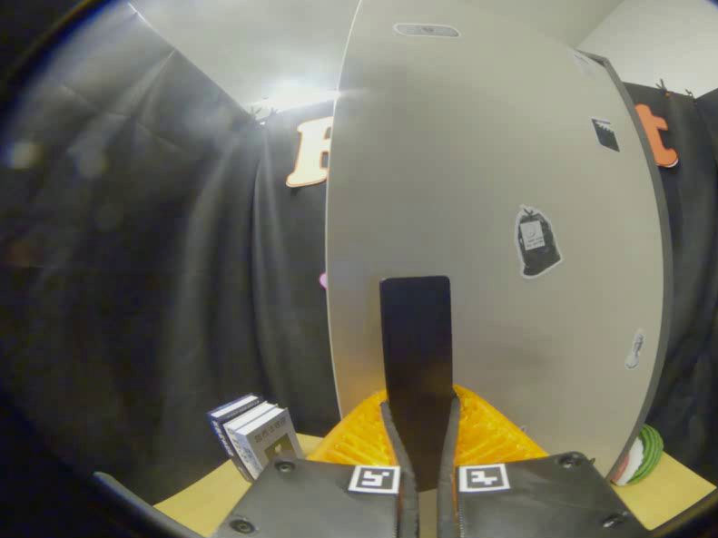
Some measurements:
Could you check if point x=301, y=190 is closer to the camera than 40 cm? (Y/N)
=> N
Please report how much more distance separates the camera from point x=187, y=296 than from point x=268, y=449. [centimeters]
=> 23.9 cm
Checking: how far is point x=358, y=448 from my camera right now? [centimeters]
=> 8.8 cm
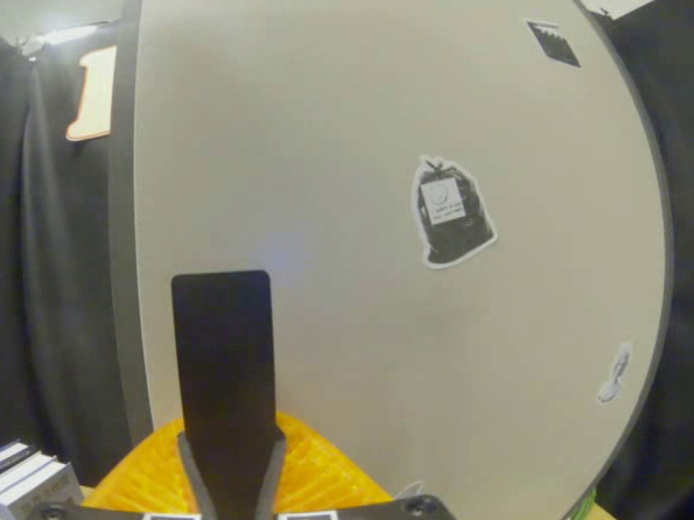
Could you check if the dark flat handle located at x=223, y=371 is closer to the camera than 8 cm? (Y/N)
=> N
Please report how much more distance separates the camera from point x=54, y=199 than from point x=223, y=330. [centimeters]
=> 50.0 cm
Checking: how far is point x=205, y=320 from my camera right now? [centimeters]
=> 11.2 cm
